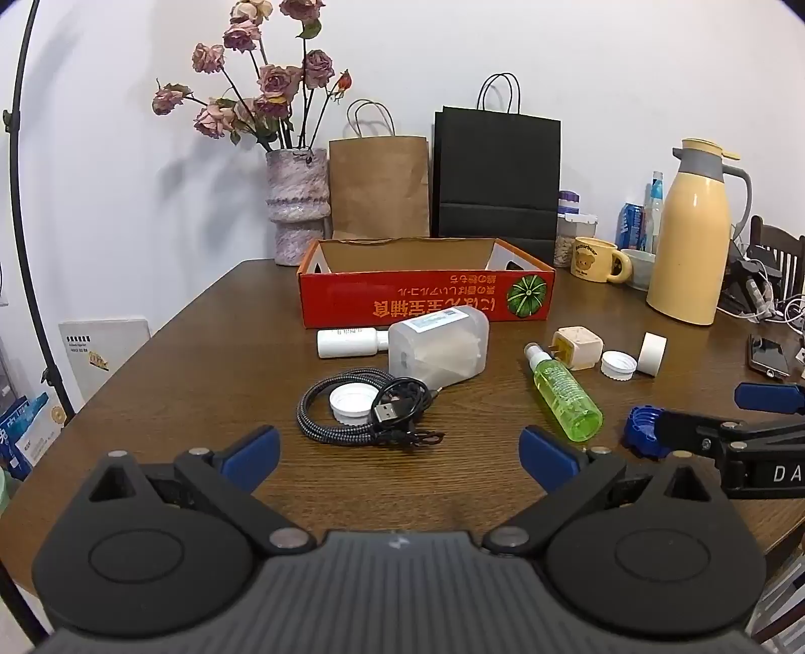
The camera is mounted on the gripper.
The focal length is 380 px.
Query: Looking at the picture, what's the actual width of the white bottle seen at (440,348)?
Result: 9.2 centimetres.
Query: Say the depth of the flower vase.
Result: 67.3 centimetres.
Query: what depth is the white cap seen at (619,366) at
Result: 34.5 centimetres.
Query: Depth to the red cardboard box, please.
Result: 43.3 centimetres.
